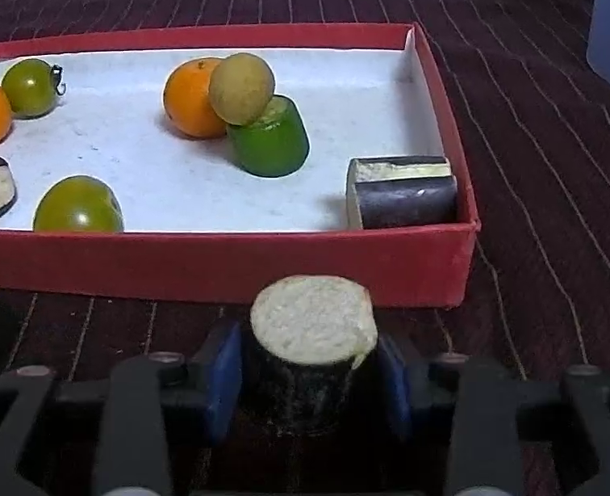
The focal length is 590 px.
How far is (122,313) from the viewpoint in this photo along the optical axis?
0.653 ft

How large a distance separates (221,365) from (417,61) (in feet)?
0.811

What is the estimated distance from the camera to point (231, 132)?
0.816ft

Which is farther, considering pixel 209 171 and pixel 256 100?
pixel 209 171

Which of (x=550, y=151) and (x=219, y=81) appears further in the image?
(x=550, y=151)

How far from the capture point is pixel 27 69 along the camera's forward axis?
0.308 m

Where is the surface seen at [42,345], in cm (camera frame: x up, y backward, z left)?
(-3.4, -18.7, 8.7)

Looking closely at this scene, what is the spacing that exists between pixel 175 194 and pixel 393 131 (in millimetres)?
110

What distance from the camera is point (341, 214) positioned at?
0.236 metres

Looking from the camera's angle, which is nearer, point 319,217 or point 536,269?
point 536,269

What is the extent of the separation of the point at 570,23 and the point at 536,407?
0.436 metres

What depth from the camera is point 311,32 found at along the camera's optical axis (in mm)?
323

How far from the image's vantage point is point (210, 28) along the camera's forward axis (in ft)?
1.074

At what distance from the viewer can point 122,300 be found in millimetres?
204

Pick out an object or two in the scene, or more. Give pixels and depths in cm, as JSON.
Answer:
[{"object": "tray", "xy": [248, 274], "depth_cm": 18.7}]

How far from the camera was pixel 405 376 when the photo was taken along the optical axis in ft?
0.343

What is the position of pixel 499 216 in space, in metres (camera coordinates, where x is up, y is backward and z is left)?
(0.012, -0.231, -0.077)

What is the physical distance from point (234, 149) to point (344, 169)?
49mm
